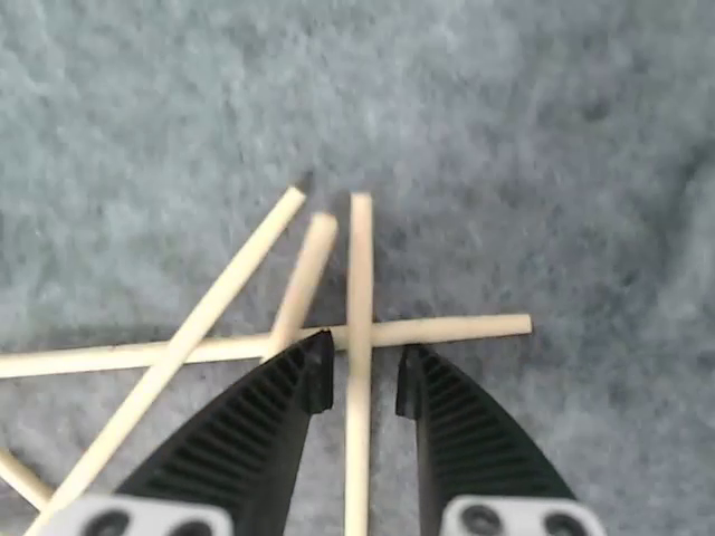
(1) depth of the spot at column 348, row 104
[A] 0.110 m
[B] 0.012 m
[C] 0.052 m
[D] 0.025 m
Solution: A
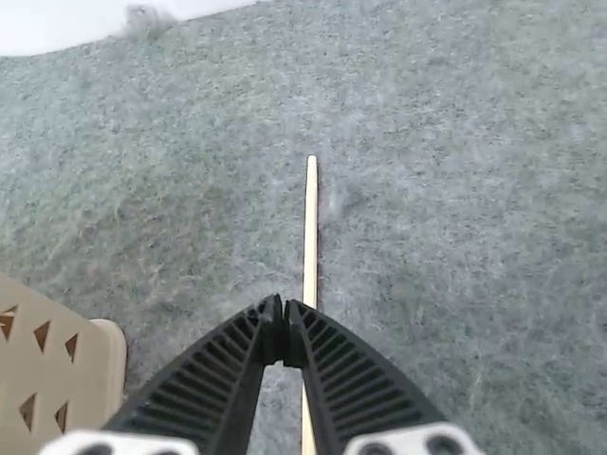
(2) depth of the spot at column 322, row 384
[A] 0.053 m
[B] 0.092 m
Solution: B
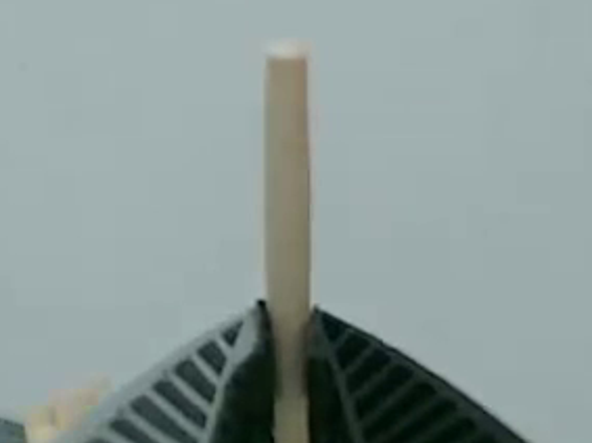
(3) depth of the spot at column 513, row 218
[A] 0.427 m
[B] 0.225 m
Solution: A
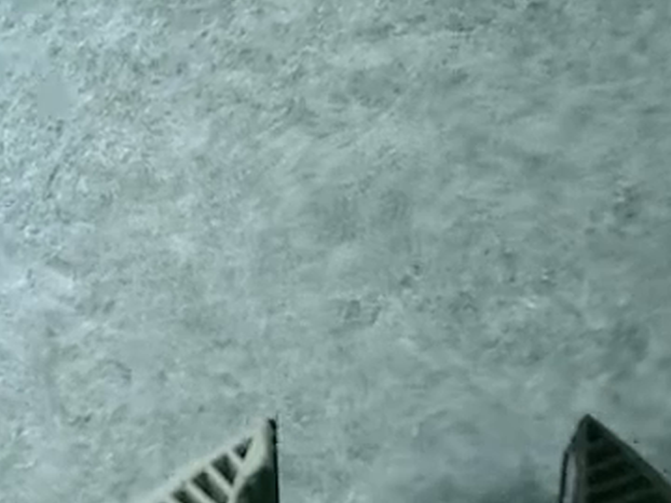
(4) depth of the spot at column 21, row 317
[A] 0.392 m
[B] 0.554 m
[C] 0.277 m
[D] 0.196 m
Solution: D
